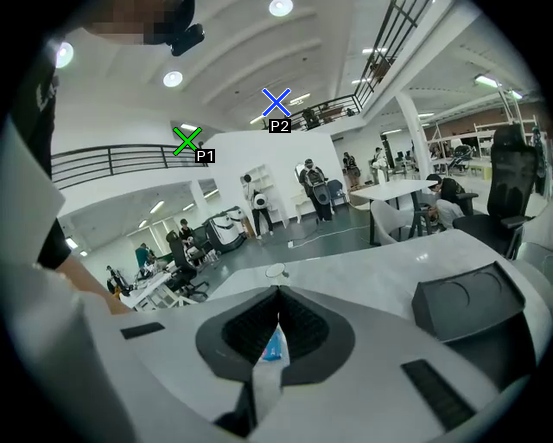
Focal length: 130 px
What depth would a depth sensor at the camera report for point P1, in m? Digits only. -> 4.97
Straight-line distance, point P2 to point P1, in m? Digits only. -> 5.25
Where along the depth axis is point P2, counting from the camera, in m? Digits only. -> 5.81
